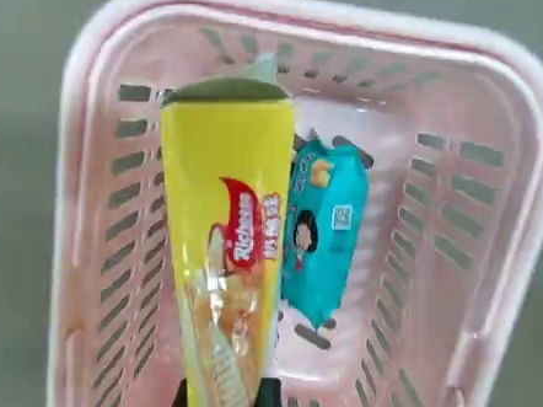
Point column 469, row 276 sits 21.9cm from the camera.
The teal-green packet at column 322, row 230 sits 29.8cm from the camera.
Point column 429, row 11 sits 31.8cm from the camera.
Point column 134, row 364 sits 30.7cm from the camera.
Point column 407, row 324 sits 27.9cm from the camera.
Point column 409, row 234 sits 30.1cm from the camera.
